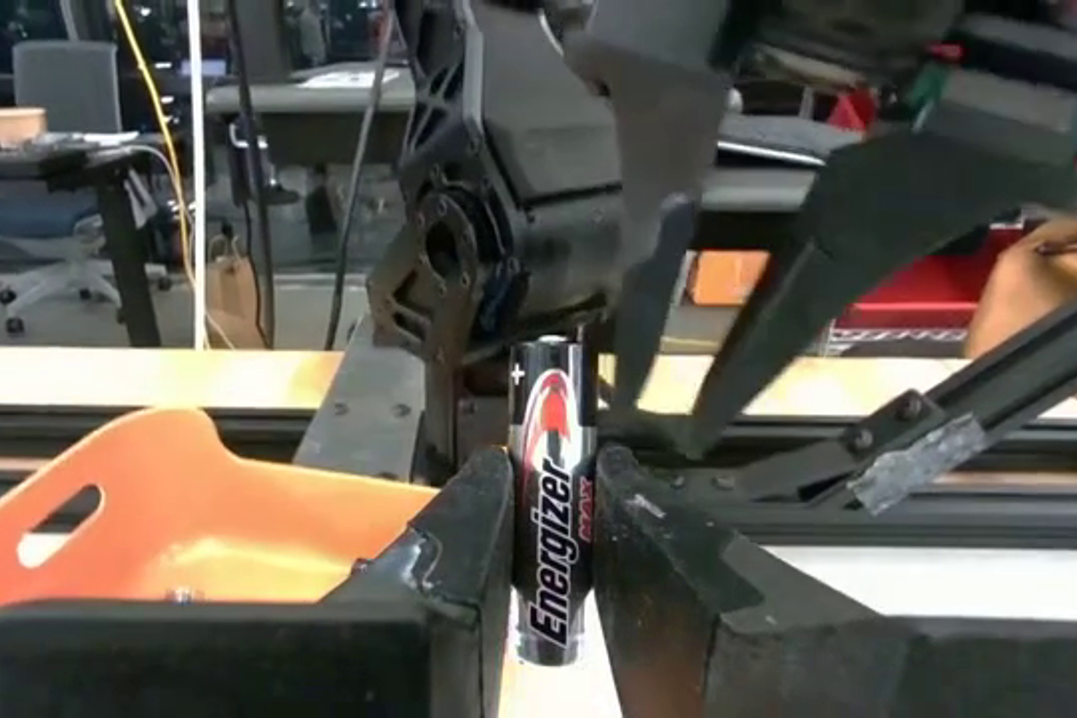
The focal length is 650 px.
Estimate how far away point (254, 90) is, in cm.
55.2
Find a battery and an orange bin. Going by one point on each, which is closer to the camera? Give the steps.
Battery: at (553, 361), depth: about 9.9 cm
Orange bin: at (220, 527), depth: about 24.8 cm
Compare the depths: 9.9 < 24.8
Closer to the camera: battery
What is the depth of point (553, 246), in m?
0.20
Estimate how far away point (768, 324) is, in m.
0.13
